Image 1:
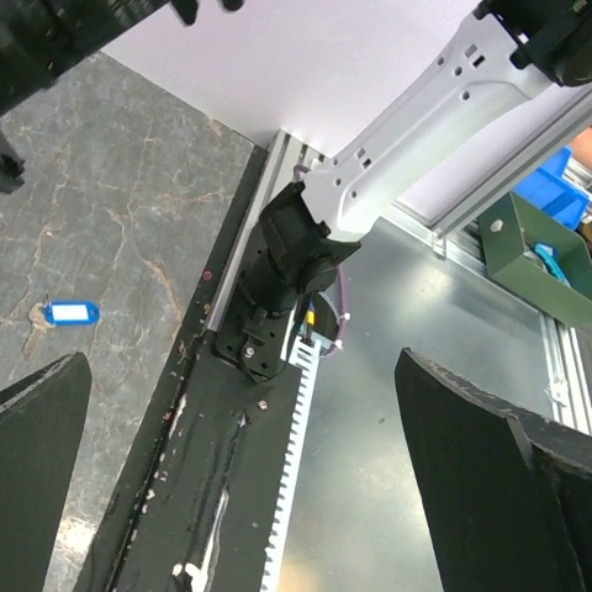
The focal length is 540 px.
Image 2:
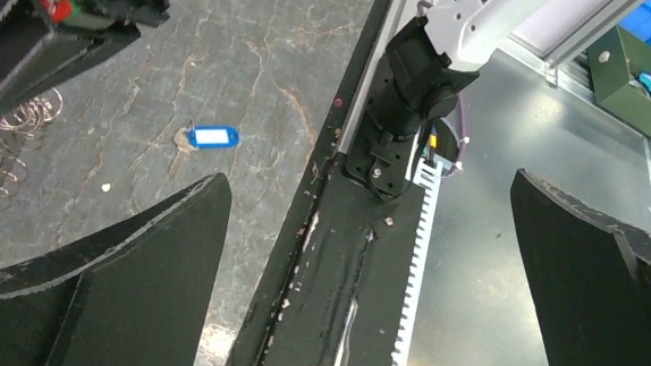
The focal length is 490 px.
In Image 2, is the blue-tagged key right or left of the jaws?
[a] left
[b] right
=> [a]
